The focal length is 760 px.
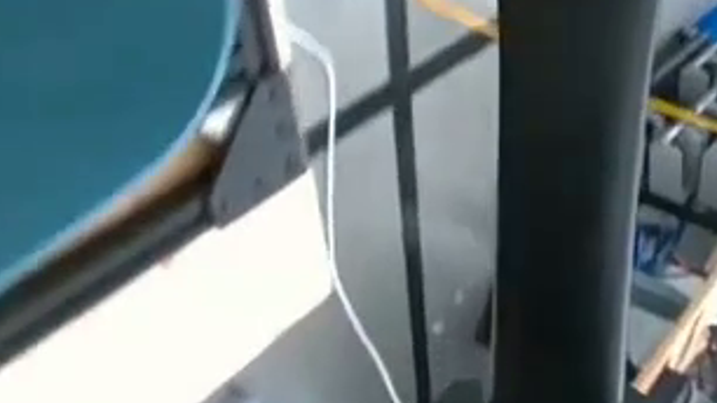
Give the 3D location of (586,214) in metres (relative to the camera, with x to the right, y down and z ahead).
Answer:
(0.024, 0.001, 0.078)

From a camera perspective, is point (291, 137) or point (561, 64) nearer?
point (561, 64)

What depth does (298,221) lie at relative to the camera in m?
0.46

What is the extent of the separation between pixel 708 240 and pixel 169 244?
8.457 feet

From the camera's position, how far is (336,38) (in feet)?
5.57

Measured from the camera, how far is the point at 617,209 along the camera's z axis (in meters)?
0.08

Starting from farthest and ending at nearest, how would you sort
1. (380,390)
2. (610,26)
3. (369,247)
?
(380,390) > (369,247) > (610,26)

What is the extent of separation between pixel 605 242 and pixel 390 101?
1836mm

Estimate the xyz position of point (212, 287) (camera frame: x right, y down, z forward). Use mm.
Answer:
(-77, 47, 424)

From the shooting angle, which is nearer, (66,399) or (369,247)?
(66,399)

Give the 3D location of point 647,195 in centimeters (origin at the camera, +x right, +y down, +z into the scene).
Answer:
(106.2, -2.6, 267.0)

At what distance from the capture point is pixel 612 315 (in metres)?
0.08

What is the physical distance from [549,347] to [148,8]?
177 millimetres

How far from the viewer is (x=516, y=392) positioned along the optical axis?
82 mm

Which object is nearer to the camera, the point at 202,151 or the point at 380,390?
the point at 202,151

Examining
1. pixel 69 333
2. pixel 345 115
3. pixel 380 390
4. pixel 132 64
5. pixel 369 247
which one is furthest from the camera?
pixel 380 390

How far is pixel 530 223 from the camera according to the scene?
8.0cm

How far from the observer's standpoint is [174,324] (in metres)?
0.41

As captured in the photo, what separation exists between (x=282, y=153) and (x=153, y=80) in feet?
0.60

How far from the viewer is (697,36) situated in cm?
306.0

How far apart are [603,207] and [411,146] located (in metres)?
1.94

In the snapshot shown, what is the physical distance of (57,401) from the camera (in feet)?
1.22
